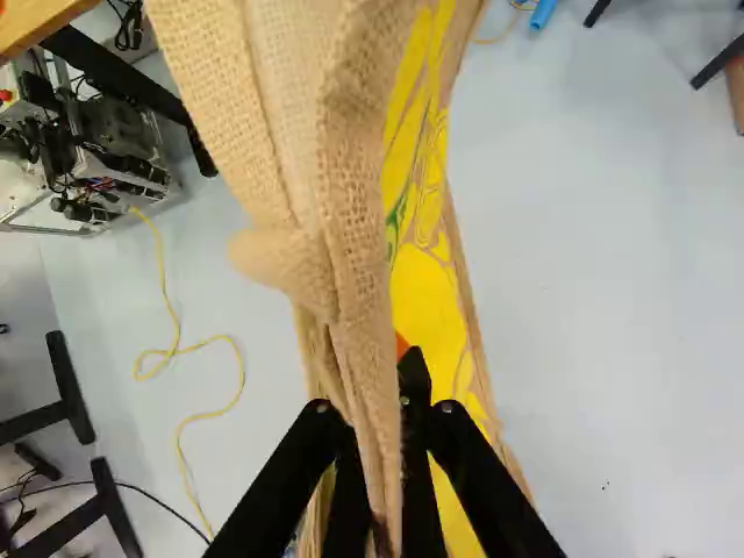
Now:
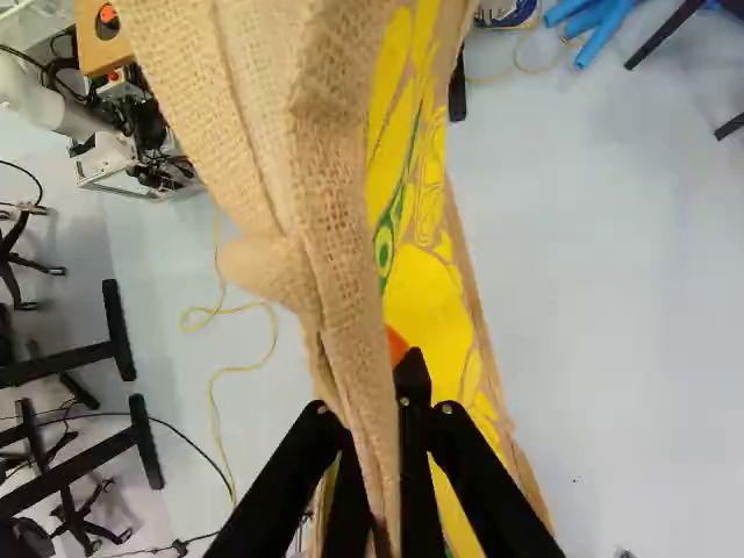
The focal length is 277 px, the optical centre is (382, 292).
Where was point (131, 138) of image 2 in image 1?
[39, 166]
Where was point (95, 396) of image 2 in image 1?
[55, 466]
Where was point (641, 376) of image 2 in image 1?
[657, 357]
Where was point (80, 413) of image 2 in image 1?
[41, 486]
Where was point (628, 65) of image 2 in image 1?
[587, 22]
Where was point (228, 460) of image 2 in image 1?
[207, 520]
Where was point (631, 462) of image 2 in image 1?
[662, 455]
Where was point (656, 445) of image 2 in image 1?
[686, 433]
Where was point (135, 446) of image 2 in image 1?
[104, 517]
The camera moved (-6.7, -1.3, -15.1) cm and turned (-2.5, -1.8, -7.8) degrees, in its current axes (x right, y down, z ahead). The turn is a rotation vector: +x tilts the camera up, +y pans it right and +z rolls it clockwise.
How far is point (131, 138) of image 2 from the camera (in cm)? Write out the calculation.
Match in image 1: (39, 166)
Lens distortion: too large to triangulate
Estimated depth ≈ 94.0 cm
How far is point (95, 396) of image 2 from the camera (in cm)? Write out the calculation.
Match in image 1: (55, 466)
Lens distortion: too large to triangulate
Estimated depth ≈ 164.2 cm
